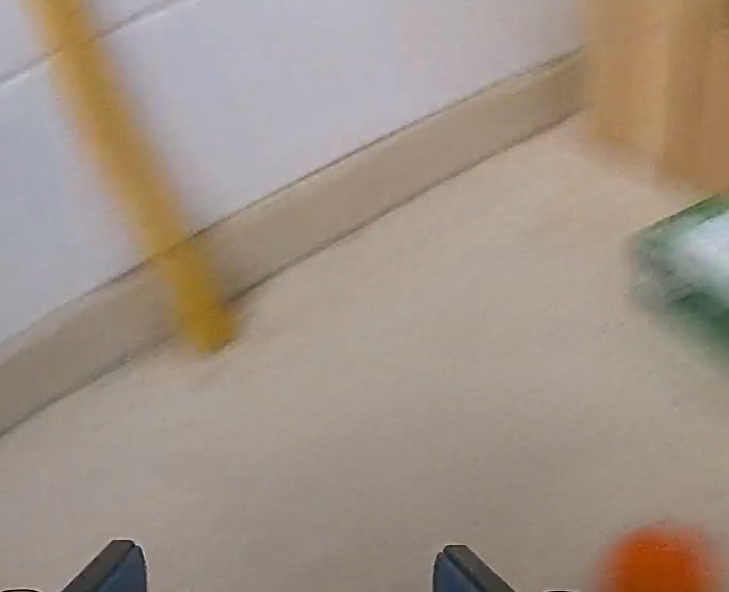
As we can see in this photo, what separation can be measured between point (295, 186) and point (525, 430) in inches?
8.52

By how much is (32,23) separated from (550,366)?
297 mm

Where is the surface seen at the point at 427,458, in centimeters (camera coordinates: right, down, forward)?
(2.6, 6.6, 31.6)

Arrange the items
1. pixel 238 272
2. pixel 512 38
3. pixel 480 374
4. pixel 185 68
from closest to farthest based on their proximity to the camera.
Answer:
pixel 480 374 < pixel 185 68 < pixel 238 272 < pixel 512 38

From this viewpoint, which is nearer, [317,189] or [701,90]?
[701,90]

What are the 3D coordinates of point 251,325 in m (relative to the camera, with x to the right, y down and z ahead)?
(-0.061, 0.016, 0.423)

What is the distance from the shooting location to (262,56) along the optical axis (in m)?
0.421

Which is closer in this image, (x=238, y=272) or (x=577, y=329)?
(x=577, y=329)

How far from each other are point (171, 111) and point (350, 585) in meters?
0.265

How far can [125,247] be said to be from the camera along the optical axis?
0.418 meters

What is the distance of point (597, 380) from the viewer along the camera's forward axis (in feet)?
1.084

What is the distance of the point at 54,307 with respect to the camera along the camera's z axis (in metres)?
0.407

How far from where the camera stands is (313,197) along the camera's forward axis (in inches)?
18.08

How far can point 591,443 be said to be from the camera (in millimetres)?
302

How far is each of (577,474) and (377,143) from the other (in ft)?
0.862

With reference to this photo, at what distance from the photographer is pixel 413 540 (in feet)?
0.931

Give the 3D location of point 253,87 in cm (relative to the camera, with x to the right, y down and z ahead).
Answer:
(-6.0, -11.8, 42.6)

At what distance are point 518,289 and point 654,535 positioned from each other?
0.582ft

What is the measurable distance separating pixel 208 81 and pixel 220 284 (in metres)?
0.116

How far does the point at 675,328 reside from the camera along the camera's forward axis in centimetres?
34.5

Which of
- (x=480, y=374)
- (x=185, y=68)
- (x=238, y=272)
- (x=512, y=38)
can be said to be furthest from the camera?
(x=512, y=38)

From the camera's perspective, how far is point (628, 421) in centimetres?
30.7

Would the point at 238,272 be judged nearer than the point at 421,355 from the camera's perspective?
No
